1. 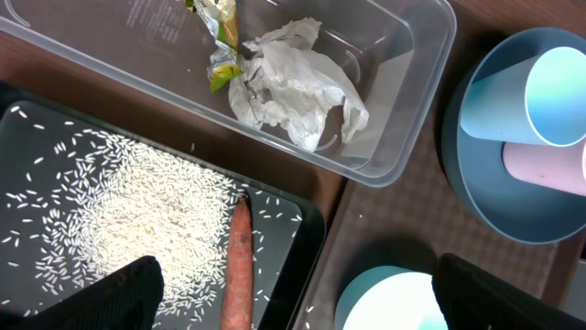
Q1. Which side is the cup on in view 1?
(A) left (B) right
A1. (B) right

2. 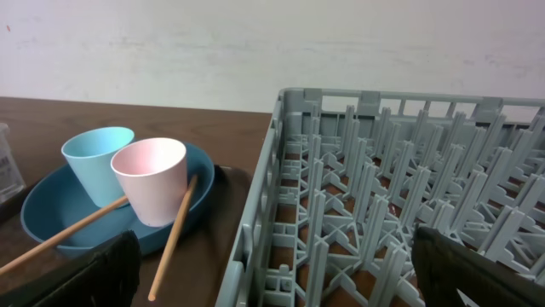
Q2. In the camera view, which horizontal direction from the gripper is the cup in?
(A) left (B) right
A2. (A) left

